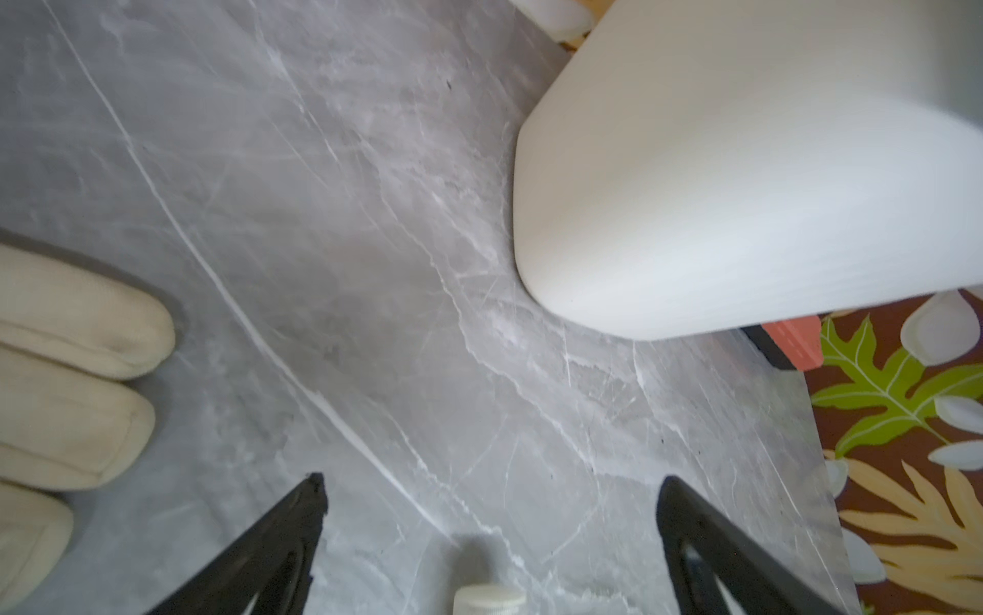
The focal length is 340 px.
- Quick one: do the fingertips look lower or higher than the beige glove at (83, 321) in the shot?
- The fingertips are lower in the shot.
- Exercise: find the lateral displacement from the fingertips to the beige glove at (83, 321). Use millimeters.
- Roughly 158 millimeters left for the beige glove at (83, 321).
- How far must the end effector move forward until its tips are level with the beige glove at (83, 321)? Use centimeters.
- 5.4 centimeters in the pointing direction.
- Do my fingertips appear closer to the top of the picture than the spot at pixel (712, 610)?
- Yes.
